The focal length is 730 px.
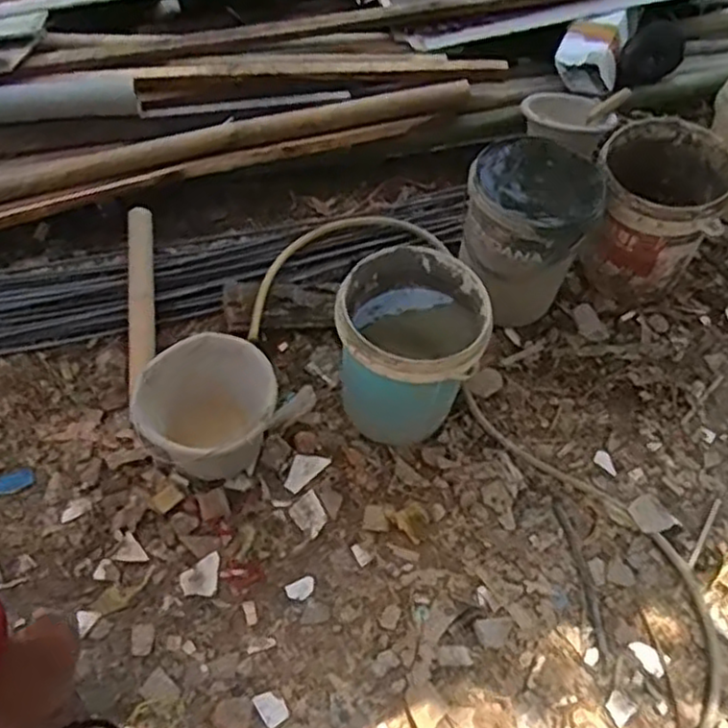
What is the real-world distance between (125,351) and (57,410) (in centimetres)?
21.6

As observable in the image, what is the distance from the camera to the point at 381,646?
58.05 inches

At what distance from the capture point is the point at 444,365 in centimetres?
141.2

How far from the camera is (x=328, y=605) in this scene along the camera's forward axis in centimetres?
152.4

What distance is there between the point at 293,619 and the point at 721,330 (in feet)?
4.41

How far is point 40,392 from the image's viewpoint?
1.82 meters

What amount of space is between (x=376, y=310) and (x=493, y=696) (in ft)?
2.73

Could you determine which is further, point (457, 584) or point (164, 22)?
point (164, 22)

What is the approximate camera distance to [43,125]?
208.5cm

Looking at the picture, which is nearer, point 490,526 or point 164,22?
point 490,526

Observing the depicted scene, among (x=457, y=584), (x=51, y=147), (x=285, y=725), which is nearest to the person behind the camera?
(x=285, y=725)

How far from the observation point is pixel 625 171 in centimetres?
182.5

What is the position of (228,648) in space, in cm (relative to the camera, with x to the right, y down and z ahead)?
(-27.4, 57.4, 146.8)

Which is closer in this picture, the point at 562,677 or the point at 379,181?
the point at 562,677

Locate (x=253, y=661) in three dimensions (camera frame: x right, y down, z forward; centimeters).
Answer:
(-22.1, 59.3, 145.4)

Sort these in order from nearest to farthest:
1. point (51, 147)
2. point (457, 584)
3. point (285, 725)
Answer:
point (285, 725) → point (457, 584) → point (51, 147)

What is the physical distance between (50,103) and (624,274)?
1.65 metres

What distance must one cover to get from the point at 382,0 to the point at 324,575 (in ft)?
5.38

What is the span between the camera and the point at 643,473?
1703mm

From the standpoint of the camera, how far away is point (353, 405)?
174.1 cm

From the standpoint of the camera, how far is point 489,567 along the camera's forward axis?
1568 mm

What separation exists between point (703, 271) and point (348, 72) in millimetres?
1157

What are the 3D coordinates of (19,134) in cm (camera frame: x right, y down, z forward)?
(-99.1, -65.9, 209.7)
